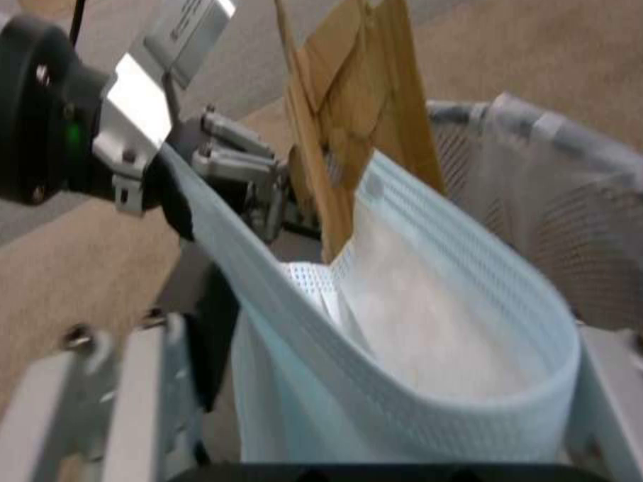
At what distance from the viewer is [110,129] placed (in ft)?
0.47

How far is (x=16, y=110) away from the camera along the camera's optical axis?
0.13 m

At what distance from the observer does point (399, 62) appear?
0.17 m

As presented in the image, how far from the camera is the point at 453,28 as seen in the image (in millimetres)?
1016

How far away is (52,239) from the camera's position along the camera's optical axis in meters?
0.85

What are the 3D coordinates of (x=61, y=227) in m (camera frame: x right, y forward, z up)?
(-0.680, 0.871, 0.027)

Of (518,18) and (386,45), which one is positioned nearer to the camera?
(386,45)

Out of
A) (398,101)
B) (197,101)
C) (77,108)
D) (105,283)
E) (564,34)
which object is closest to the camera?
(77,108)

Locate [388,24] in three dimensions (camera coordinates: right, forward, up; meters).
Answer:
(0.033, 0.165, 0.079)

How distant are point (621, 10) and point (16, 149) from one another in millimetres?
1200

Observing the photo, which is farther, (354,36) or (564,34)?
(564,34)

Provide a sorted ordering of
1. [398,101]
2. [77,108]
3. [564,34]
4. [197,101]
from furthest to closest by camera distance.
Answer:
[197,101]
[564,34]
[398,101]
[77,108]

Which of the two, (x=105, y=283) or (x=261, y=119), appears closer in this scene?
(x=105, y=283)

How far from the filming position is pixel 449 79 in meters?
0.87

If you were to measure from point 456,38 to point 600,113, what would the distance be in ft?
1.39

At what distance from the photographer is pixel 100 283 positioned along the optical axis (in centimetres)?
72.0

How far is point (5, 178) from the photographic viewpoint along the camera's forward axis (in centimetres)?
13.7

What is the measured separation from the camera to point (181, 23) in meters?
0.15

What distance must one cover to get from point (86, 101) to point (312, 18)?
1.29 meters

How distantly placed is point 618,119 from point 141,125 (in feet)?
2.75

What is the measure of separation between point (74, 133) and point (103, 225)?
81.7 cm

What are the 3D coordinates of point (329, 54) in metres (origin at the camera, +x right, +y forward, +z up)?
(0.004, 0.177, 0.073)

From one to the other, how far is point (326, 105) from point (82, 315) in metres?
0.72
